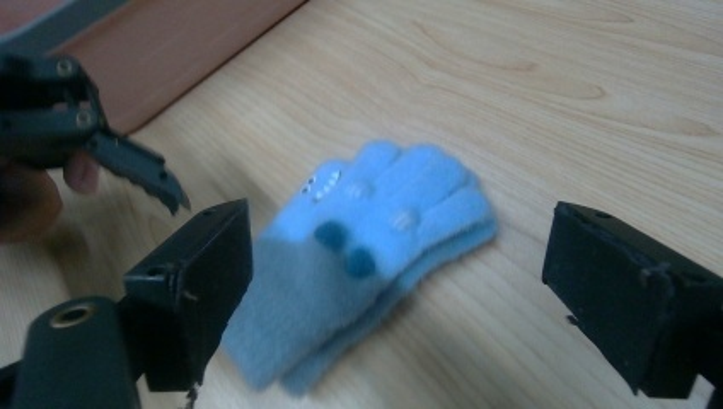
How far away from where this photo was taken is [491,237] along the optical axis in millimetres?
172

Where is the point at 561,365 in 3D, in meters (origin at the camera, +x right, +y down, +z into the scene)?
(0.076, 0.061, 0.139)

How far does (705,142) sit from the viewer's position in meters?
0.17

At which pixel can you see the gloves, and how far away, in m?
(367, 256), 0.155 m

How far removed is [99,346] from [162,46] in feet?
0.87

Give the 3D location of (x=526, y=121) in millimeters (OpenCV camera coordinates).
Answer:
(90, -45, 202)

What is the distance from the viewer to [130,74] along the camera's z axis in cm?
25.4

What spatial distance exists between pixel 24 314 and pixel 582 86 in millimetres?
344

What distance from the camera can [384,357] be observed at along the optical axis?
0.512 feet

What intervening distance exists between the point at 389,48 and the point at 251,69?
0.359 ft

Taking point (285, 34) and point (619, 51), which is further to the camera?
point (285, 34)

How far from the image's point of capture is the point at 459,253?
0.16 meters

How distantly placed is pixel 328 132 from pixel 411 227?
100 millimetres

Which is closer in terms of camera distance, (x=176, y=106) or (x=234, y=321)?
(x=234, y=321)

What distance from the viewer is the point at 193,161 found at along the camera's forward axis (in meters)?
0.25

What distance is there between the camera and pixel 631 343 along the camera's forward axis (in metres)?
0.07

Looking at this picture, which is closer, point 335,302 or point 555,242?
point 555,242

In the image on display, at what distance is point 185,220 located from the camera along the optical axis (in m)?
0.22
